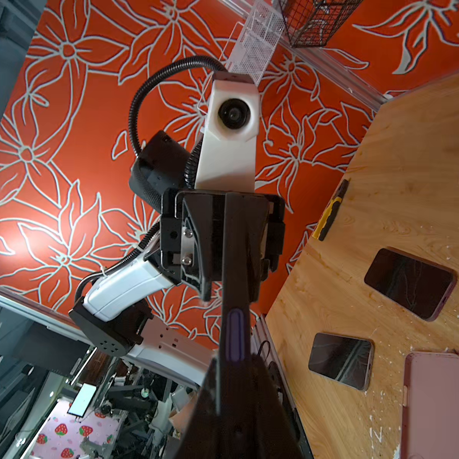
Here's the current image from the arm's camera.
Mirror this picture across its horizontal midline: is the pink case at (438,418) now right or left of centre?
right
Is the right half of the image free of the phone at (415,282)?
no
Which way should the camera pan to bring the phone to the centre of the view, left or right?
right
